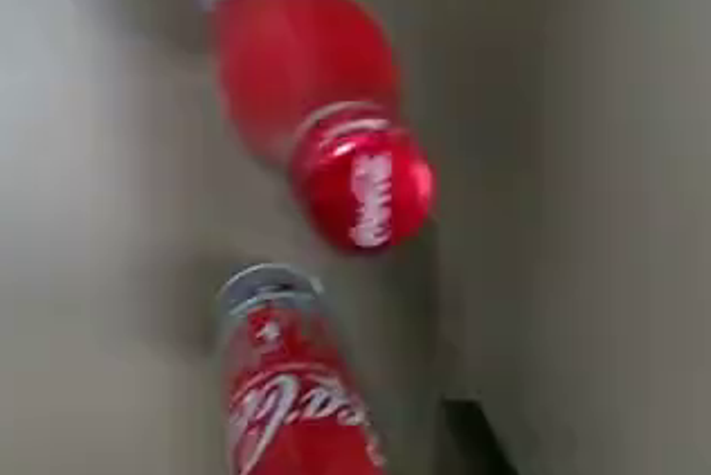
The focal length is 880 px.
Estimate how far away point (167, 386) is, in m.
0.41
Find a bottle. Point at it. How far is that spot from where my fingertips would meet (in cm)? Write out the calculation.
Where the fingertips would meet: pixel (187, 415), depth ≈ 15.6 cm
Bottle: pixel (307, 467), depth ≈ 28.1 cm
Forward = object depth - fingertip depth = 28.1 - 15.6 = 12.5 cm
Right of the fingertips ≈ 3.2 cm
Down from the fingertips ≈ 5.8 cm
Total distance = √(forward² + right² + down²) = √(12.5² + 3.2² + 5.8²) = 14.1 cm
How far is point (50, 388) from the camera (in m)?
0.41
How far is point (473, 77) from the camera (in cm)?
36.8
